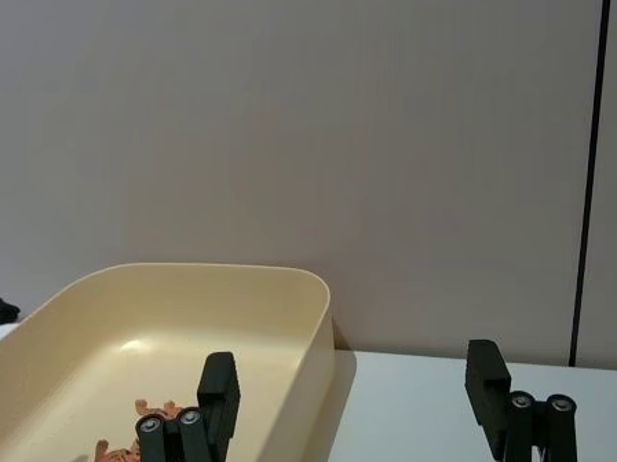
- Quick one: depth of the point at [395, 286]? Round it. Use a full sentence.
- The z-distance from the camera to the point at [395, 286] is 44 centimeters.
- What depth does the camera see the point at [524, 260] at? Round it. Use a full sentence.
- The camera is separated from the point at [524, 260] by 39 centimeters.
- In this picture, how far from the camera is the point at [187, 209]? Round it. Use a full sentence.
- The camera sees the point at [187, 209] at a depth of 45 centimeters.
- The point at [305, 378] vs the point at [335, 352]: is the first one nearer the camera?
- Yep
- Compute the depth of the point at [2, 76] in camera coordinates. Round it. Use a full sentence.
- Along the camera's viewing axis, the point at [2, 76] is 43 centimeters out.
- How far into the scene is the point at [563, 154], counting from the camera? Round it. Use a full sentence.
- The distance from the camera to the point at [563, 154] is 35 centimeters.
